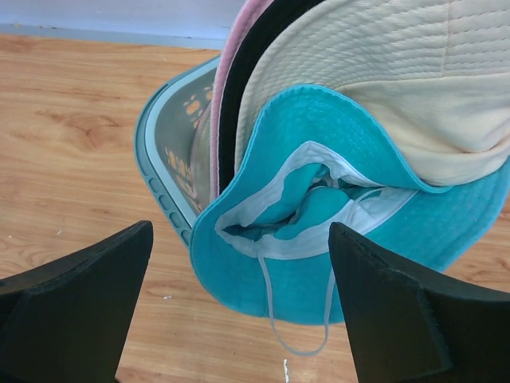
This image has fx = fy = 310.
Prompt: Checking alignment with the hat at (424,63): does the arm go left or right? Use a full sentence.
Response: With respect to the fingers, the hat at (424,63) is located on the right.

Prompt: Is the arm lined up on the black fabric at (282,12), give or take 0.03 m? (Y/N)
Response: N

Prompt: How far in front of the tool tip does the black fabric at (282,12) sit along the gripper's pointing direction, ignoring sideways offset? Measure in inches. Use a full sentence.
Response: Measured along the approach axis, the fingertips are short of the black fabric at (282,12) by 3 in.

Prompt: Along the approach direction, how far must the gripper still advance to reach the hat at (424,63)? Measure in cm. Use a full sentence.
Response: In the pointing direction, the distance still to close between the jaws and the hat at (424,63) is 7 cm.

